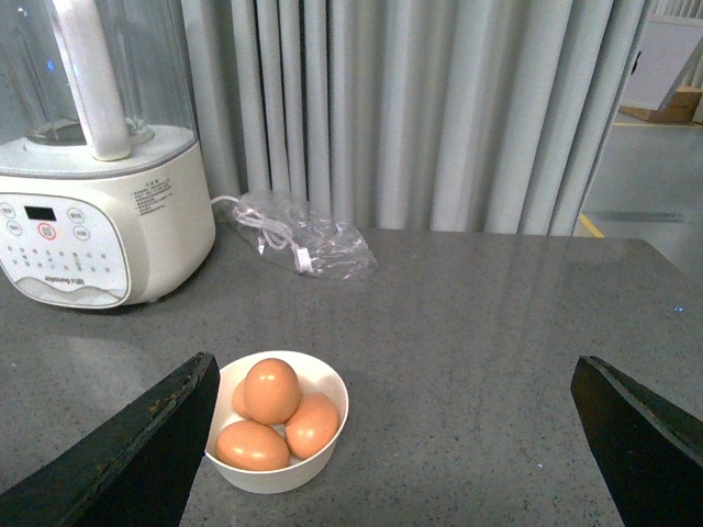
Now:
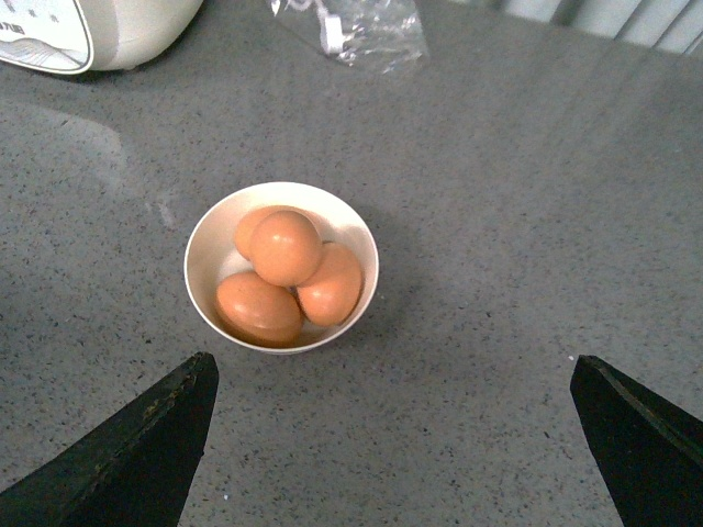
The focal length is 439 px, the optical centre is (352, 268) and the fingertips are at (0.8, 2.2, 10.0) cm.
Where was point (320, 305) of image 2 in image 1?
[303, 436]
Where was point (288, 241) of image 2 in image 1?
[273, 378]
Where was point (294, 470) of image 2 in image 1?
out of view
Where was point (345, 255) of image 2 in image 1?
[322, 397]
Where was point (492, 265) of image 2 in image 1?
[452, 399]
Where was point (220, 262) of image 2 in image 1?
[221, 422]
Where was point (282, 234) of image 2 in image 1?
[268, 373]
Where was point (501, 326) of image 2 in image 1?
[470, 447]
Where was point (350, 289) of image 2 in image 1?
[328, 420]
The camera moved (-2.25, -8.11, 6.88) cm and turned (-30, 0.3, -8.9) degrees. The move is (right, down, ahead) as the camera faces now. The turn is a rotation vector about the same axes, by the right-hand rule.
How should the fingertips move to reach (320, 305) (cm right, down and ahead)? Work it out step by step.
In image 1: (303, 436)
Lens distortion: small
With the camera's turn undone = (303, 436) rotated by (30, -0.3, 8.9) degrees = (297, 190)
Disparity in y = 190 − 305 = -115 px
Pixels from centre = 190 − 268 = -78 px
Depth = (focal length × move down − pixels from centre × move ahead) / disparity = (439 × (-8.11) − (-78) × 6.88) / (-115) = (-3560.29 − (-536.64)) / (-115) = -3023.65 / (-115) = 26.3 cm
Right of the camera = (x − centre x) × depth / focal length = (320 − 352) × 26.3 / 439 = -1.9 cm
Down from the camera = (y − centre y) × depth / focal length = (305 − 268) × 26.3 / 439 = 2.2 cm
Offset = (right, down, depth) − fingertips = (-1.9, 2.2, 26.3) − (0.8, 2.2, 10.0) = (-2.7, 0.0, 16.3) cm
Is that point where the fingertips would close? no
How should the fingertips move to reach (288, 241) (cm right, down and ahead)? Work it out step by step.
In image 1: (273, 378)
Lens distortion: small
With the camera's turn undone = (273, 378) rotated by (30, -0.3, 8.9) degrees = (271, 129)
Disparity in y = 129 − 241 = -112 px
Pixels from centre = 129 − 268 = -139 px
Depth = (focal length × move down − pixels from centre × move ahead) / disparity = (439 × (-8.11) − (-139) × 6.88) / (-112) = (-3560.29 − (-956.32)) / (-112) = -2603.97 / (-112) = 23.2 cm
Right of the camera = (x − centre x) × depth / focal length = (288 − 352) × 23.2 / 439 = -3.4 cm
Down from the camera = (y − centre y) × depth / focal length = (241 − 268) × 23.2 / 439 = -1.4 cm
Offset = (right, down, depth) − fingertips = (-3.4, -1.4, 23.2) − (0.8, 2.2, 10.0) = (-4.2, -3.6, 13.2) cm
Is that point where the fingertips would close? no
